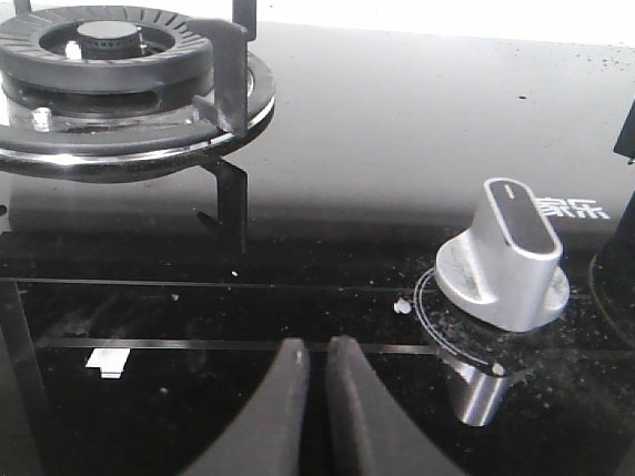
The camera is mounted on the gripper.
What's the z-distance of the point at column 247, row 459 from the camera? Its depth is about 7.1 centimeters.
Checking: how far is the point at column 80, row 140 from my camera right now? Roughly 26.0 centimeters.
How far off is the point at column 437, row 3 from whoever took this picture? Looks like 56.6 centimeters.
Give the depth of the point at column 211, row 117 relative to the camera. That's 28.1 centimeters.
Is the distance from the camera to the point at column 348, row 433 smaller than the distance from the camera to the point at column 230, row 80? Yes.
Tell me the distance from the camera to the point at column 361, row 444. Approximately 7.6 centimeters.
